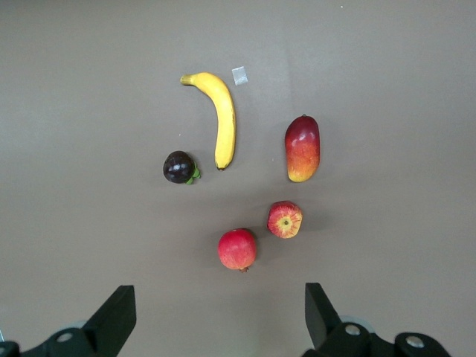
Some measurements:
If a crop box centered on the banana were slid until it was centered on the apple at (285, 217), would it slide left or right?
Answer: Right
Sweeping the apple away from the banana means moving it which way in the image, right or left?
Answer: Right
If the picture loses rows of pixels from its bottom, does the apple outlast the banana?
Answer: No
